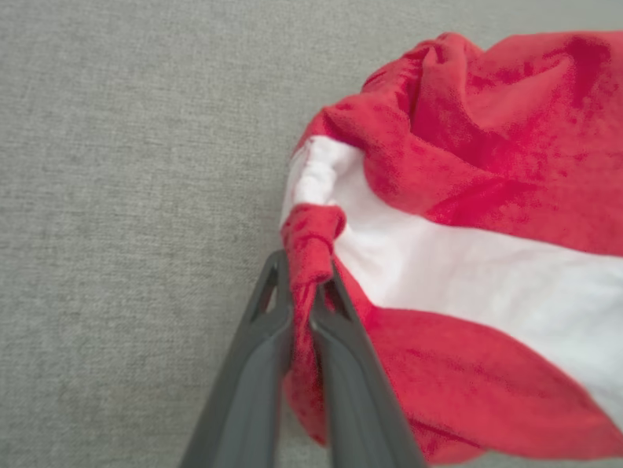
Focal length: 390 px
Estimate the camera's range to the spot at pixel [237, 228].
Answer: 5.8 in
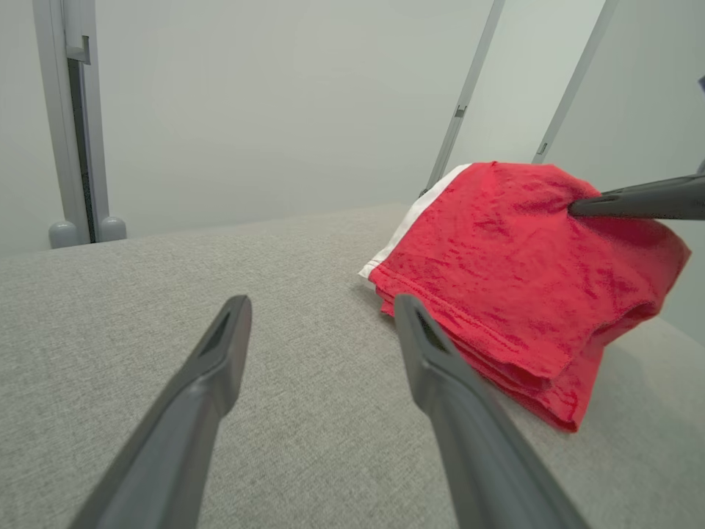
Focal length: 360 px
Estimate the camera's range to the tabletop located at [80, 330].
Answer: 7.8 in
